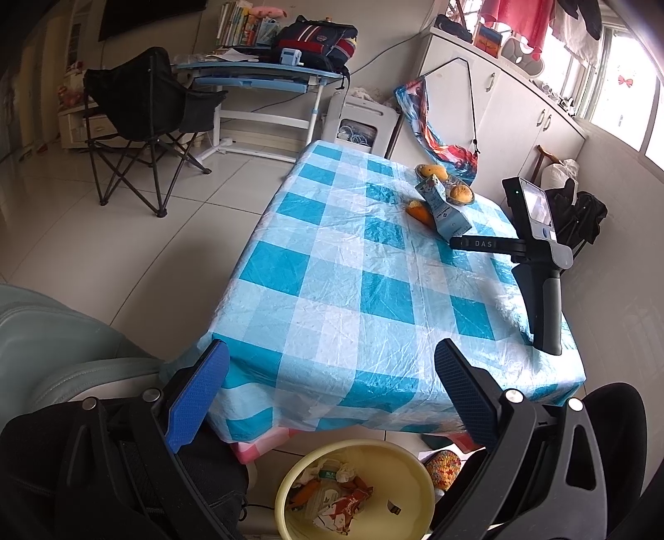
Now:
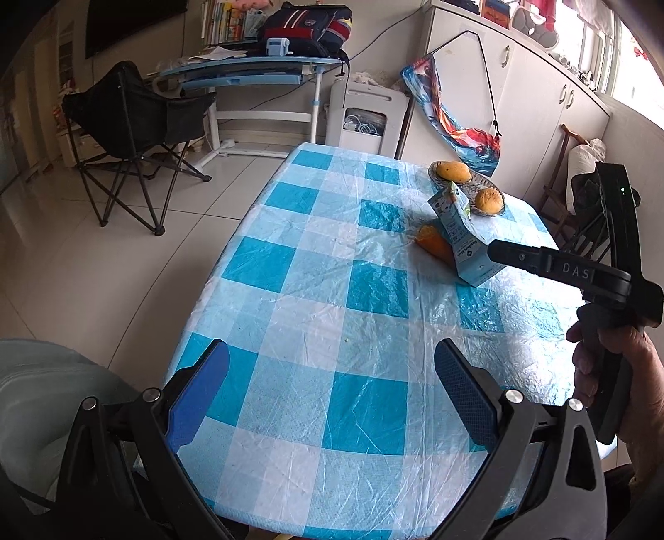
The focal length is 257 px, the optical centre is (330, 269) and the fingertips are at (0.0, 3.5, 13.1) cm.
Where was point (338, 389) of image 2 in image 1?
[365, 279]
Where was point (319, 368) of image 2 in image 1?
[352, 267]
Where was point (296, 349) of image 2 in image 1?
[335, 255]
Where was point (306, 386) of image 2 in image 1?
[345, 276]
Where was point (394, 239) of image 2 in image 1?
[391, 208]
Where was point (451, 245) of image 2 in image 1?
[432, 212]
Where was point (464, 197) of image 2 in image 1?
[442, 186]
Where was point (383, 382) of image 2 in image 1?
[394, 281]
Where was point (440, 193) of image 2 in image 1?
[424, 181]
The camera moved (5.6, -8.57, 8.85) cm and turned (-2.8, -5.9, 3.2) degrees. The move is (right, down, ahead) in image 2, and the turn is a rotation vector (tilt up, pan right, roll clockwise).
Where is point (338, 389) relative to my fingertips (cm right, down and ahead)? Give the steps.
Same point in image 1: (365, 279)
Lens distortion: too large to triangulate
Estimated depth ≈ 16.0 cm
Right of the camera ≈ 0.5 cm
Down from the camera ≈ 8.0 cm
Offset = (right, down, depth) - fingertips = (0.5, 8.0, 16.0) - (0.0, 3.5, 13.1) = (0.5, 4.5, 2.9) cm
Between the fingers? no
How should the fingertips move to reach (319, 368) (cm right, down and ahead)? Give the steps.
Same point in image 1: (352, 267)
Lens distortion: small
With the camera's turn undone = (352, 267) rotated by (2.8, 5.9, -3.2) degrees = (379, 252)
Shift in y = 252 - 368 = -116 px
Pixels from centre = 252 - 269 = -17 px
Depth = (focal length × move down - pixels from centre × move ahead) / shift = (257 × (-8.57) - (-17) × 8.85) / (-116) = (-2202.49 - (-150.45)) / (-116) = -2052.04 / (-116) = 17.7 cm
Right of the camera ≈ -0.8 cm
Down from the camera ≈ 7.2 cm
Offset = (right, down, depth) - fingertips = (-0.8, 7.2, 17.7) - (0.0, 3.5, 13.1) = (-0.8, 3.7, 4.6) cm
Between the fingers? no
